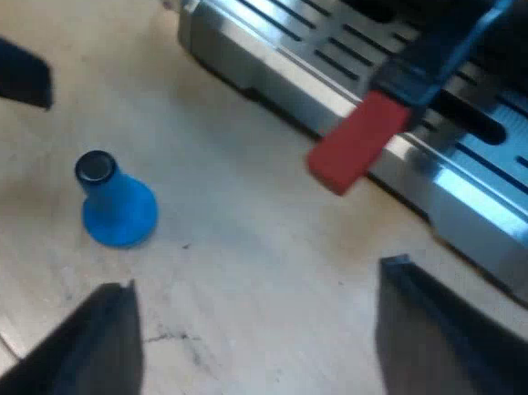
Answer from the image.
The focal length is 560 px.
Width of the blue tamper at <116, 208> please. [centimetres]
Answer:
Looks like 4.6 centimetres.
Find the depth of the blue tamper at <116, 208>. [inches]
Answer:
It's 13.8 inches away.
